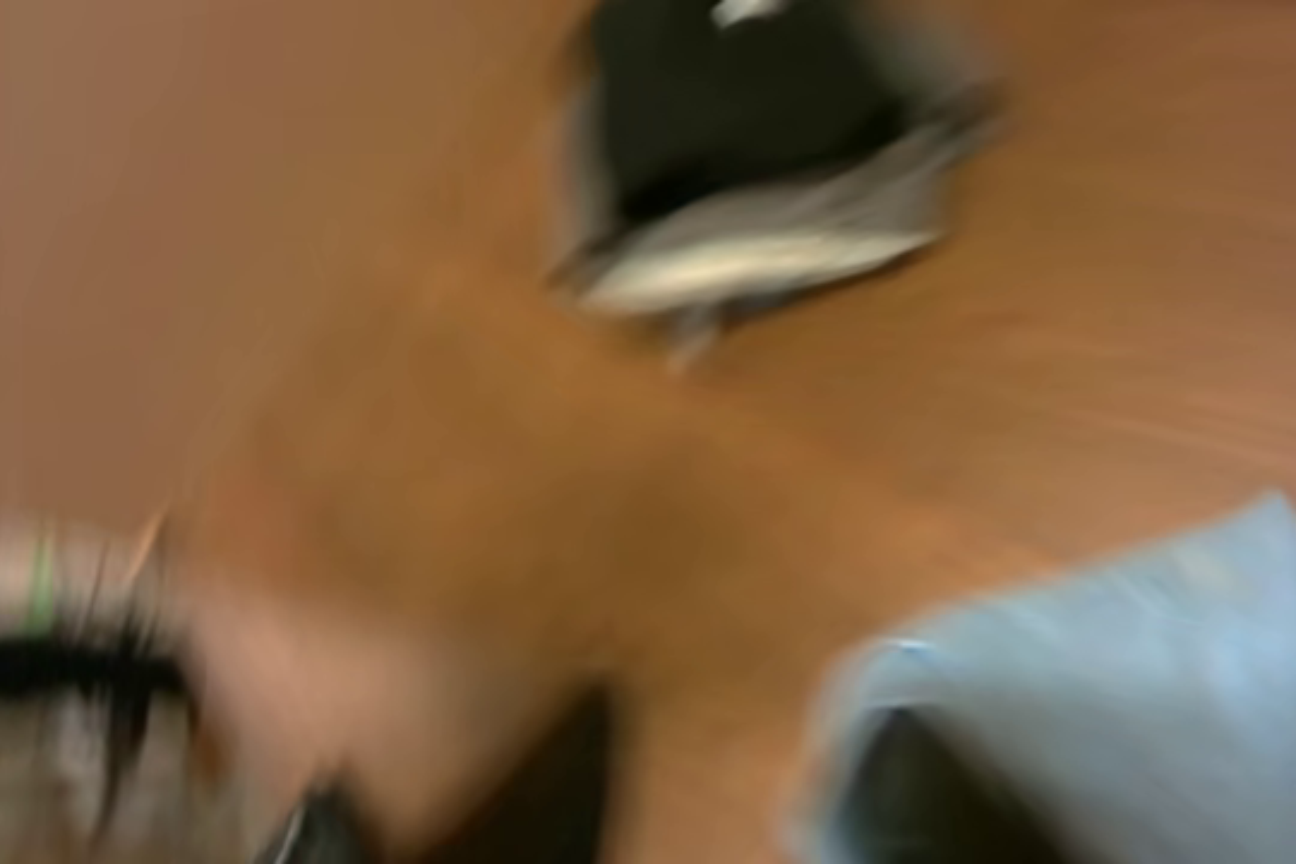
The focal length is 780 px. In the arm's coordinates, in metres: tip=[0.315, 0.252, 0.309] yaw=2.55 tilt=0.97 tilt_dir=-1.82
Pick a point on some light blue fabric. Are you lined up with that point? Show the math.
Light blue fabric: at (1237, 694)
Going straight down, the gripper lands at: (1047, 789)
Gap right in the image ≈ 0.083 m
Gap up in the image ≈ 0.036 m
Image right, in the arm's axes = (cos(yaw), sin(yaw)) = (cos(2.55), sin(2.55)) = (-0.830, 0.558)
Image up, in the arm's axes = (-sin(yaw), cos(yaw)) = (-0.558, -0.830)
Move = gap right × image right + gap up × image up = 0.083 × (-0.830, 0.558) + 0.036 × (-0.558, -0.830) = (-0.089, 0.016) m
Goal = tip + move = (0.315, 0.252) + (-0.089, 0.016) = (0.226, 0.268) m
Distance to move = √((-0.089)² + 0.016²) = 0.090 m
Lined up (within 0.02 m)? 0.090 ≥ 0.02, so no
